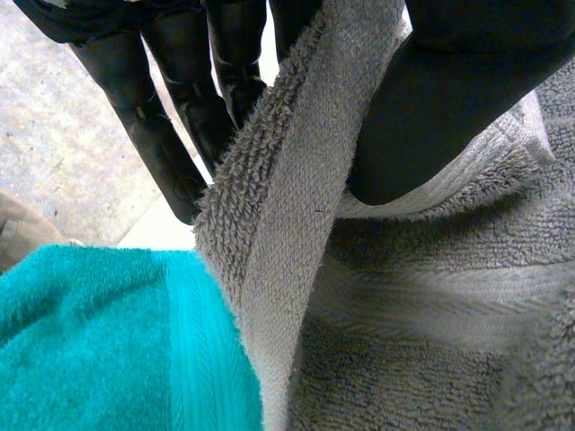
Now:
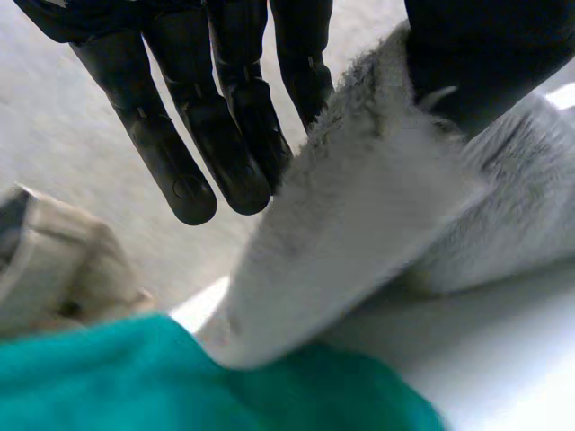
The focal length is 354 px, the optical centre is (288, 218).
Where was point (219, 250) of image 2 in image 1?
[138, 178]
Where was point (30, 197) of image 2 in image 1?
out of view
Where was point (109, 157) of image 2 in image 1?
out of view
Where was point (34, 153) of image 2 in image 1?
out of view
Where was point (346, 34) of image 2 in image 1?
out of view
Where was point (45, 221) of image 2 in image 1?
out of view
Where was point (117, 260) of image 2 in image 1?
[28, 221]
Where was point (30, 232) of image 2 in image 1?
out of view
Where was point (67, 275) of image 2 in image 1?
out of view
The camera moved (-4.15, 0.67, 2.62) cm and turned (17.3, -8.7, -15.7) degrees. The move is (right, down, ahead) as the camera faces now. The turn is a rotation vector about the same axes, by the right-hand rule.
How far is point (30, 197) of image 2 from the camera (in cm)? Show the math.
Same point in image 1: out of view, so can't triangulate
Depth: about 27.7 cm
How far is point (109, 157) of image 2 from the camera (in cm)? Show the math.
Same point in image 1: out of view, so can't triangulate
Depth: about 52.3 cm
